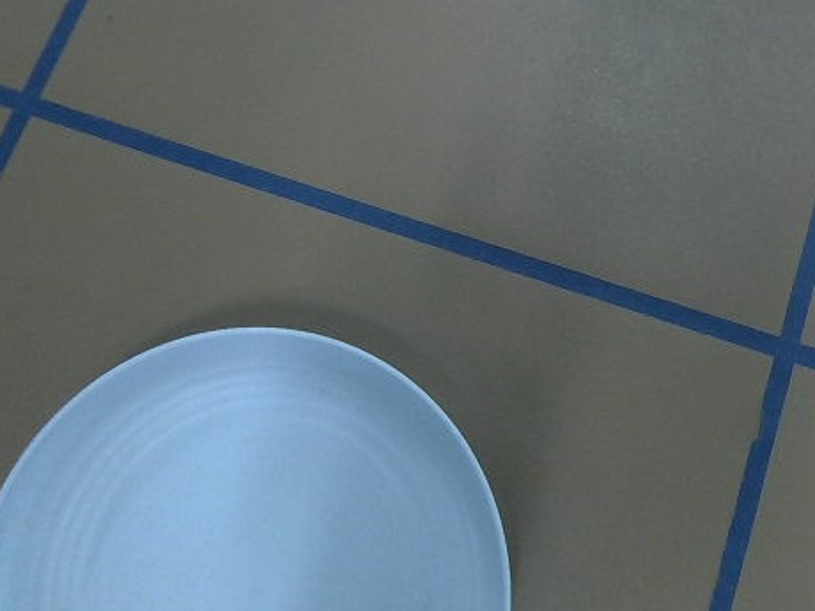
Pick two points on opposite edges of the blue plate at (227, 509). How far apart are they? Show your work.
Real size ~ 20.8 cm
Edge pixels: (2, 488), (488, 488)
Apparent size = 488 - 2 = 486 px
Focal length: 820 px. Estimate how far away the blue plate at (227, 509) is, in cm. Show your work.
Distance = focal length * real size / apparent size = 820 * 20.8 / 486 = 35.1 cm
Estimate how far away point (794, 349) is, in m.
0.398
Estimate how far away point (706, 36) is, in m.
0.432
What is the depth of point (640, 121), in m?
0.421
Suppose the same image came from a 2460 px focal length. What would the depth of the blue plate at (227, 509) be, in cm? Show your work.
Distance = focal length * real size / apparent size = 2460 * 20.8 / 486 = 105.3 cm
